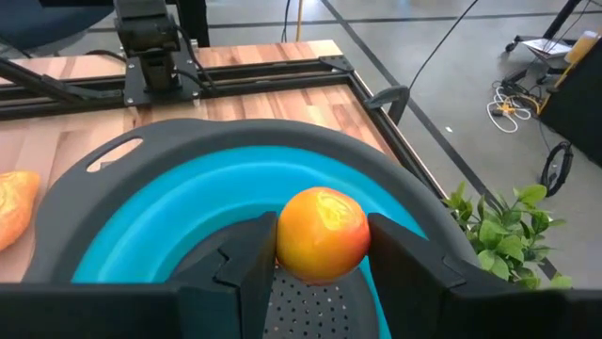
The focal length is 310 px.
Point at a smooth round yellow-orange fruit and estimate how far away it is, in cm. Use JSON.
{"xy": [323, 239], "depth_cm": 9.4}
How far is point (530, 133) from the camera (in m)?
2.001
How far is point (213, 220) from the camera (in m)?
0.206
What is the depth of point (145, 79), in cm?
52.7
